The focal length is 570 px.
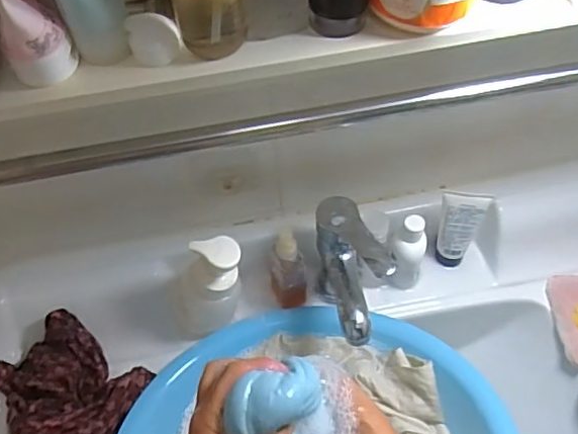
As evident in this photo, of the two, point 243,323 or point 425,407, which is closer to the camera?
point 425,407

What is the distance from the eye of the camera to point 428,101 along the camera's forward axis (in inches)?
17.82

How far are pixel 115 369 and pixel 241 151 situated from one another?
306 millimetres

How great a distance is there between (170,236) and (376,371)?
0.28 meters

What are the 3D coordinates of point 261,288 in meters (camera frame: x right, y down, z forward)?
(-0.034, 0.088, 0.699)

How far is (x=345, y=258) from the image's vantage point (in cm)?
60.6

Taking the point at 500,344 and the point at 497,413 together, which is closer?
the point at 497,413

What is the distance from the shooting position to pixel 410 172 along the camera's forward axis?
0.69 metres

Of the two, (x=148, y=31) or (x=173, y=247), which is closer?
(x=148, y=31)

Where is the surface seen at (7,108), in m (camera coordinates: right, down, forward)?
(-0.177, -0.068, 0.360)

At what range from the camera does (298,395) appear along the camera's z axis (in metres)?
0.38

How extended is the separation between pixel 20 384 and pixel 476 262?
553 mm

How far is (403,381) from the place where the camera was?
61.6 centimetres

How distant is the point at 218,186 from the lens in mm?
606

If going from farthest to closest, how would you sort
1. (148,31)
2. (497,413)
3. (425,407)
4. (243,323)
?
(243,323) → (425,407) → (497,413) → (148,31)

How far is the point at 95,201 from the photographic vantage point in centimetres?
66.2

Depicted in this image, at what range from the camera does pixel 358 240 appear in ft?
1.81

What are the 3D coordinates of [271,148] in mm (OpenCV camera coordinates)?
(-19, -70, 591)

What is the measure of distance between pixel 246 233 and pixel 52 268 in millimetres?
229

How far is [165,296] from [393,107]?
372 mm

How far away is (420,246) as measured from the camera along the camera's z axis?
0.65m

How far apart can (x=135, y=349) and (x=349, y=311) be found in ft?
0.92

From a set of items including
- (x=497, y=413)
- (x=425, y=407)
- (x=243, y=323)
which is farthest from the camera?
(x=243, y=323)
